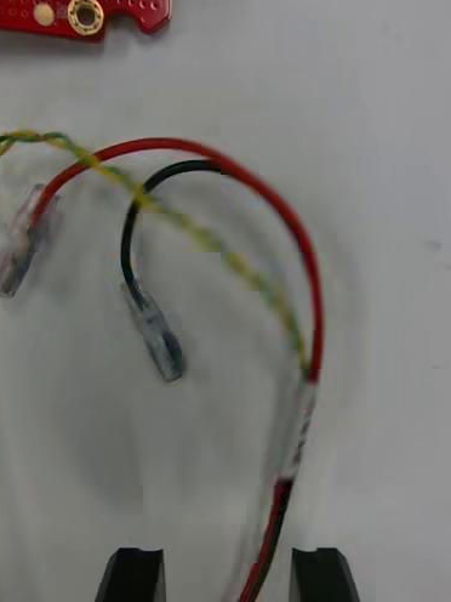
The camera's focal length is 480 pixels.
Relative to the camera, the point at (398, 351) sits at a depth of 10.7 centimetres.
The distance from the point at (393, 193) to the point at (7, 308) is 8.4 centimetres.
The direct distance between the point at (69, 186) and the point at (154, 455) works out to 6.2 centimetres.
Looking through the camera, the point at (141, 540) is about 11.6 centimetres away.
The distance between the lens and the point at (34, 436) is 10.9 centimetres.
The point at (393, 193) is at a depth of 9.9 centimetres.
